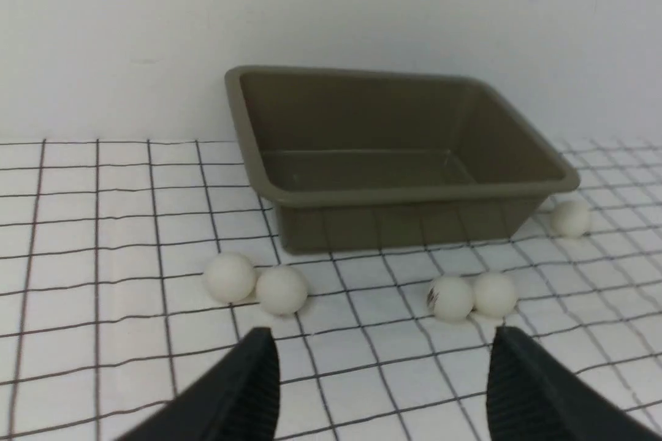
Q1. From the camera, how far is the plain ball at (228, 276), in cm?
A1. 42.8 cm

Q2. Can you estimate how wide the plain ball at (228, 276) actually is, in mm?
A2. 41 mm

